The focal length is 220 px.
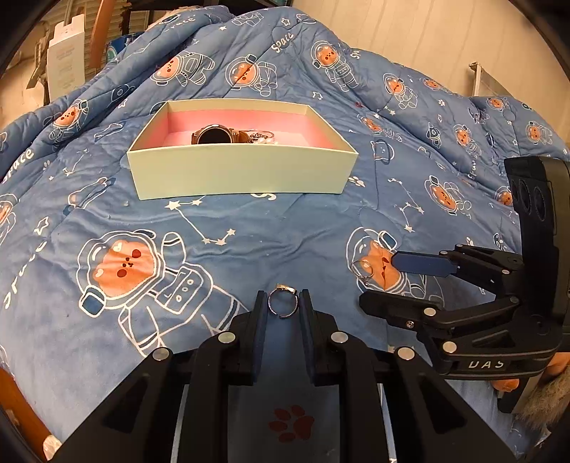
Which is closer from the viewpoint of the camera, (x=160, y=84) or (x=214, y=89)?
(x=160, y=84)

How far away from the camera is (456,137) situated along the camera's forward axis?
421 millimetres

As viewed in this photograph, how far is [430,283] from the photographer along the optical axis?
0.541 feet

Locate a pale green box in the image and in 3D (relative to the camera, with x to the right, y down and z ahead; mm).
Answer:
(242,175), at (-35, -54, 173)

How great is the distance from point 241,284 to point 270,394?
0.222ft

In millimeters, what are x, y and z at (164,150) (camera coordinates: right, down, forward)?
(-90, -67, 136)

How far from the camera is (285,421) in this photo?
7.8cm

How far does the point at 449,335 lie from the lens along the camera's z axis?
77 mm

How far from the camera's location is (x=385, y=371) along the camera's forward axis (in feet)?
0.206

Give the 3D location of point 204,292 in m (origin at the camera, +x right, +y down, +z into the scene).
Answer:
(-0.047, 0.031, 0.120)

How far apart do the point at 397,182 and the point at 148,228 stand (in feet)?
0.997

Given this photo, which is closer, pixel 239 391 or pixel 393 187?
pixel 239 391

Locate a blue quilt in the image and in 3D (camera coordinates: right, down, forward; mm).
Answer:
(249, 228), at (-26, -8, 161)

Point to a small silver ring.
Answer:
(282, 303)

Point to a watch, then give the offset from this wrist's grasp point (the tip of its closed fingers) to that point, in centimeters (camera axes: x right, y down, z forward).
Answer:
[213, 135], offset (-7.2, -14.1, 6.6)

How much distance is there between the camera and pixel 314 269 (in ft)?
0.493

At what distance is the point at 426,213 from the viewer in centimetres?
24.2

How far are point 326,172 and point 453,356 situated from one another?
0.174m

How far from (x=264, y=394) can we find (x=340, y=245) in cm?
12.3

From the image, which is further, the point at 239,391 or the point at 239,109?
the point at 239,109

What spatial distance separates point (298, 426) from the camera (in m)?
0.076
